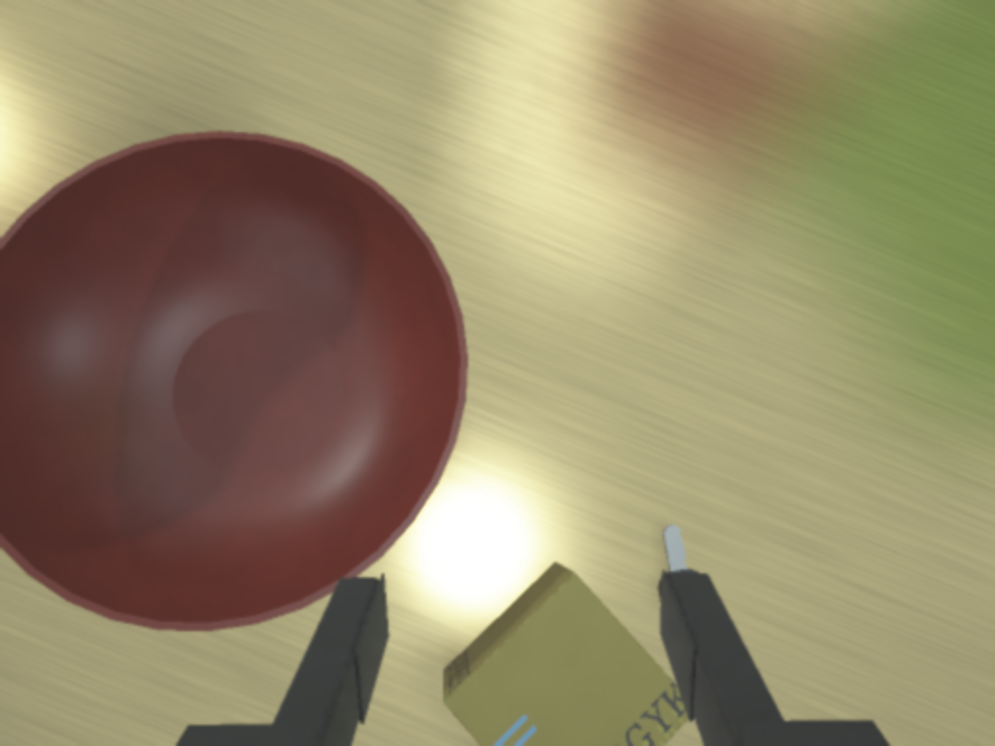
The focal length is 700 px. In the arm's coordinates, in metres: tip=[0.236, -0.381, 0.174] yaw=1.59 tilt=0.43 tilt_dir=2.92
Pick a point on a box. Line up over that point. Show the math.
Box: at (560, 675)
Going straight down, the gripper lands at: (487, 555)
Gap right in the picture ~ 0.024 m
Gap up in the picture ~ -0.040 m
Picture right, in the arm's axes = (cos(yaw), sin(yaw)) = (cos(1.59), sin(1.59)) = (-0.019, 1.000)
Picture up, in the arm's axes = (-sin(yaw), cos(yaw)) = (-1.000, -0.019)
Move = gap right * picture right + gap up * picture up = 0.024 * (-0.019, 1.000) + (-0.040) * (-1.000, -0.019) = (0.040, 0.025) m
Target = tip + move = (0.236, -0.381) + (0.040, 0.025) = (0.276, -0.356) m
Distance to move = sqrt(0.040**2 + 0.025**2) = 0.047 m
Already lined up (within 0.02 m)? 0.047 >= 0.02, so no
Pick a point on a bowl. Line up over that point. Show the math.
Bowl: at (220, 379)
Going straight down, the gripper lands at: (487, 555)
Gap right in the picture ~ -0.122 m
Gap up in the picture ~ 0.083 m
Picture right, in the arm's axes = (cos(yaw), sin(yaw)) = (cos(1.59), sin(1.59)) = (-0.019, 1.000)
Picture up, in the arm's axes = (-sin(yaw), cos(yaw)) = (-1.000, -0.019)
Move = gap right * picture right + gap up * picture up = -0.122 * (-0.019, 1.000) + 0.083 * (-1.000, -0.019) = (-0.081, -0.124) m
Target = tip + move = (0.236, -0.381) + (-0.081, -0.124) = (0.155, -0.505) m
Distance to move = sqrt((-0.081)**2 + (-0.124)**2) = 0.148 m
Already lined up (within 0.02 m)? 0.148 >= 0.02, so no
